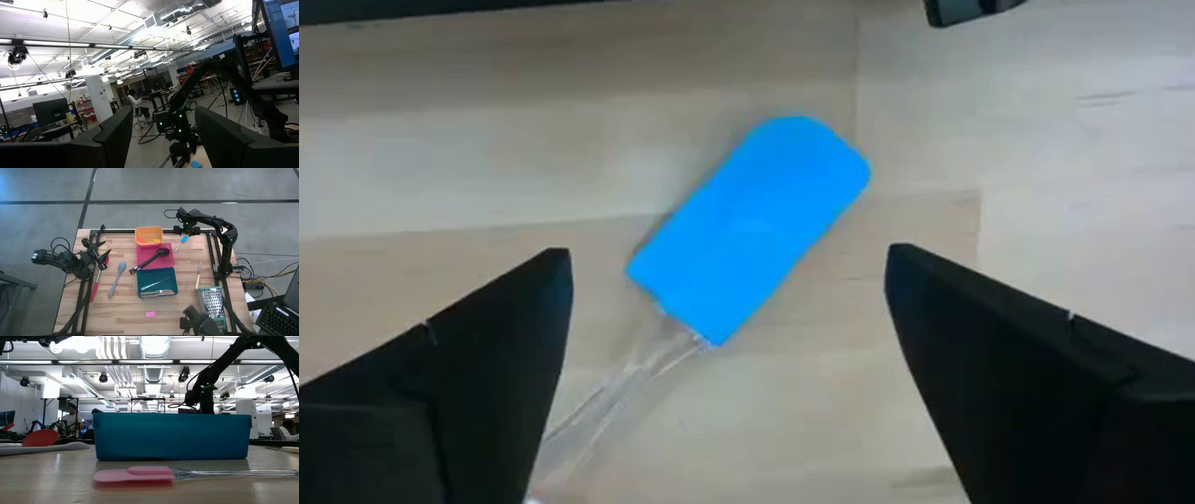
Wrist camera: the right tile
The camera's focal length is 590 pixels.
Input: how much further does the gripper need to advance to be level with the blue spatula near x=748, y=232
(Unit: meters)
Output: Approx. 0.038 meters.
